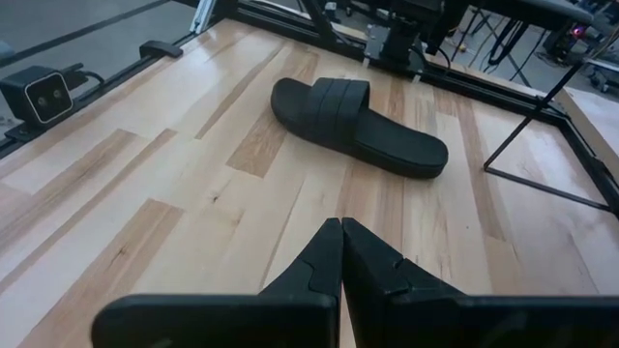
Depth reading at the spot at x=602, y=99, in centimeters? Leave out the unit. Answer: 35.5
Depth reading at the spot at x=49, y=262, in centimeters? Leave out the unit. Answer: 24.2
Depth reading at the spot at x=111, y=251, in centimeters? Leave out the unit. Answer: 25.9
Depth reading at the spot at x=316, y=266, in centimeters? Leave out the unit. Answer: 6.9
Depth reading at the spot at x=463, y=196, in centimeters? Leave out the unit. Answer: 41.5
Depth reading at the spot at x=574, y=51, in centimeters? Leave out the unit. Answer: 412.5
